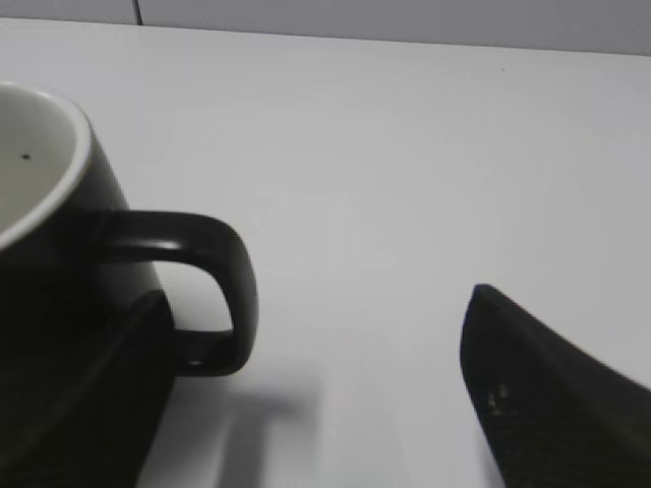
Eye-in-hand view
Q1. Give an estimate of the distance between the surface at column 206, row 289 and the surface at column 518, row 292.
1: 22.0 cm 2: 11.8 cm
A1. 2

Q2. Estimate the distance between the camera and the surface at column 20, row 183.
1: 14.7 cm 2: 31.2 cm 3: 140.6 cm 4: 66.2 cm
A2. 1

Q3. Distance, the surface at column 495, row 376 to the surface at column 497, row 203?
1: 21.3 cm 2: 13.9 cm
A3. 2

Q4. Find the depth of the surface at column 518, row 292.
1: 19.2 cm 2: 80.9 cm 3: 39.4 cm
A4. 1

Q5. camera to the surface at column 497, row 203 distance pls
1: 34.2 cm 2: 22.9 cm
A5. 2

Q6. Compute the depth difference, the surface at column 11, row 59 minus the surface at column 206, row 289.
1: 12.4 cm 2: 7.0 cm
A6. 1

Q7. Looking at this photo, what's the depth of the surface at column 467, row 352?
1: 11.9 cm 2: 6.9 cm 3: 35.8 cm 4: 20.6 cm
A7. 1

